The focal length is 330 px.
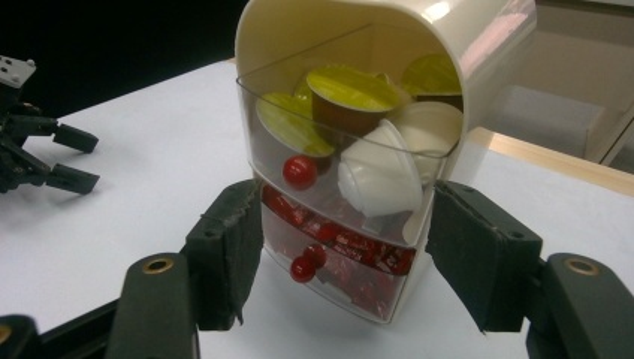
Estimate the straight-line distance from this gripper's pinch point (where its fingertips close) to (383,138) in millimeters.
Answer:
61

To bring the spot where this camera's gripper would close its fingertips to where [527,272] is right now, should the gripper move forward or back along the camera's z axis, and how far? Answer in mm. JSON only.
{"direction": "back", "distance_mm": 44}

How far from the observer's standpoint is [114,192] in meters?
0.340

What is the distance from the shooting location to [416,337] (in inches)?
9.23

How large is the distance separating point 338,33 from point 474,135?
0.448 ft

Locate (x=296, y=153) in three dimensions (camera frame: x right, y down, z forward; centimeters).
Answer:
(-1.0, -1.4, 16.9)

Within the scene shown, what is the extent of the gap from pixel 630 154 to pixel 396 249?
2109 mm

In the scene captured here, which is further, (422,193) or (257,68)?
(257,68)

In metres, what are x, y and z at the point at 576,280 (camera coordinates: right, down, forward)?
(0.049, 0.019, 0.060)

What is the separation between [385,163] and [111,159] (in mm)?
360

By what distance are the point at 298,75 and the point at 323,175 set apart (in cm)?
8.5

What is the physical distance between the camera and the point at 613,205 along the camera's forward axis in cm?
35.1

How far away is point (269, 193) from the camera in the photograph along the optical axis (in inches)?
8.02

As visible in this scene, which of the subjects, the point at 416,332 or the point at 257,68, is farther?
the point at 416,332

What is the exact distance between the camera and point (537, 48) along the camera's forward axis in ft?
4.371

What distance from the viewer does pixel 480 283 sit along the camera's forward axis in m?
0.075

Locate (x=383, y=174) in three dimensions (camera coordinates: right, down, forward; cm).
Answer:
(3.2, -0.3, 15.1)

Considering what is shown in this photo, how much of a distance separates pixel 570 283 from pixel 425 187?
8.2 cm

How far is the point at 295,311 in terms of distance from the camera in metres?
0.247

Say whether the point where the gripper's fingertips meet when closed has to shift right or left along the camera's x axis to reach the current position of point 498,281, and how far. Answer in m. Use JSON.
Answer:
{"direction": "right", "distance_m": 0.031}

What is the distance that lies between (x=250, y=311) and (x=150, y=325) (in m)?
0.211

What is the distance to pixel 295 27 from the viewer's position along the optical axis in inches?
7.48

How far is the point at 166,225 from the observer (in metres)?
0.309

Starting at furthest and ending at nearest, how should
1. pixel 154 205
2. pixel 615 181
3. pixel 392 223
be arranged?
pixel 615 181, pixel 154 205, pixel 392 223

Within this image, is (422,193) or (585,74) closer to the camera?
(422,193)

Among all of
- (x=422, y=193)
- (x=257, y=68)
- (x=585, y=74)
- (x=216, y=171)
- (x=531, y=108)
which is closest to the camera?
(x=422, y=193)

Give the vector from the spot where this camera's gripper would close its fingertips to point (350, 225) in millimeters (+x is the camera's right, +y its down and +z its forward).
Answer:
(10, 16, 63)
